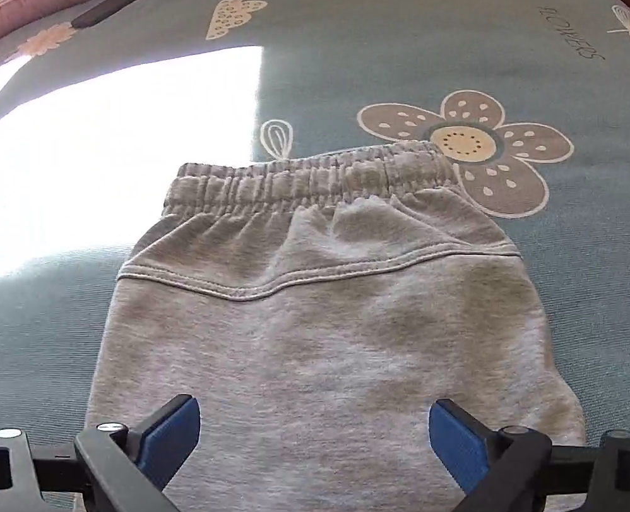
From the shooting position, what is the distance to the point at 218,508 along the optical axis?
163 mm

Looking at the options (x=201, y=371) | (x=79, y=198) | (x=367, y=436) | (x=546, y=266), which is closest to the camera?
(x=367, y=436)

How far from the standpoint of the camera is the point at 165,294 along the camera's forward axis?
0.745ft

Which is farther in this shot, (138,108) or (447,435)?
(138,108)

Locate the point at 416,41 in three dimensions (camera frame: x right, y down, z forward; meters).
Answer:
(0.101, -0.218, 0.434)

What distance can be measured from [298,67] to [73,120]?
240 millimetres

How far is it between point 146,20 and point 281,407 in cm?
62.4

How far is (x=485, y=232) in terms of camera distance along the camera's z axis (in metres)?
0.223

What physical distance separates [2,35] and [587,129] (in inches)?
42.35

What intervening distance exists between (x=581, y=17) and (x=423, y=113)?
0.315m

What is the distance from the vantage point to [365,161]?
25.3cm

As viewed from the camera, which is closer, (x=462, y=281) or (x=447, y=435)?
(x=447, y=435)

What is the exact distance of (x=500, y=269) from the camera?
20.7 cm

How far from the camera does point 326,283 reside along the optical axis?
21.8 centimetres

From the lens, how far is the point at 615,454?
0.069 m

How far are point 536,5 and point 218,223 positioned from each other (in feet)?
1.629

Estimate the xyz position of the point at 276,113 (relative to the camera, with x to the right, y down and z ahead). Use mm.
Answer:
(-32, -117, 377)

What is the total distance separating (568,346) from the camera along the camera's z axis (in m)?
0.214

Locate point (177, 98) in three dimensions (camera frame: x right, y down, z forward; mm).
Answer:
(-131, -153, 422)

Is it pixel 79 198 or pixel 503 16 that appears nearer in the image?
pixel 79 198

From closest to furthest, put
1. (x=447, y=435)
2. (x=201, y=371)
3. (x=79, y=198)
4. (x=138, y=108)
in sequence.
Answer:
(x=447, y=435), (x=201, y=371), (x=79, y=198), (x=138, y=108)

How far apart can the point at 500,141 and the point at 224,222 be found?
209 millimetres

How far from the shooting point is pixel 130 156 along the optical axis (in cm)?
37.4
